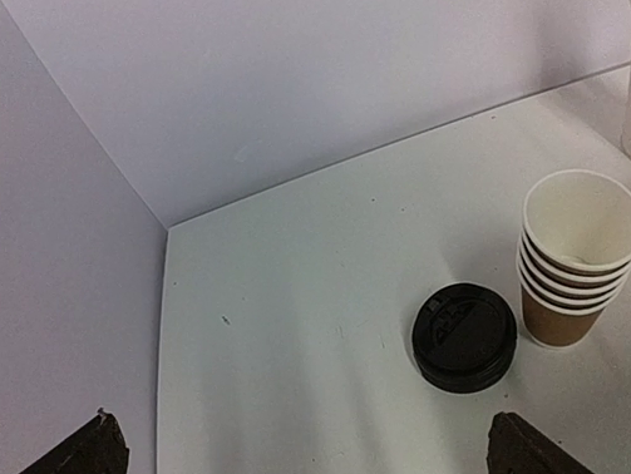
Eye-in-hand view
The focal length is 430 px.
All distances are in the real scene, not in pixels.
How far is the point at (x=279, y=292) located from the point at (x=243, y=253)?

about 8.5 centimeters

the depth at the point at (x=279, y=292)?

about 47.4 centimeters

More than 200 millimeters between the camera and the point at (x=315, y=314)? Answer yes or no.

yes

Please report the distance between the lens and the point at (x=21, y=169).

about 34.3 centimeters

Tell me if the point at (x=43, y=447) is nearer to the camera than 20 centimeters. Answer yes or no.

no

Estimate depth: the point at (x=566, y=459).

about 6.8 centimeters

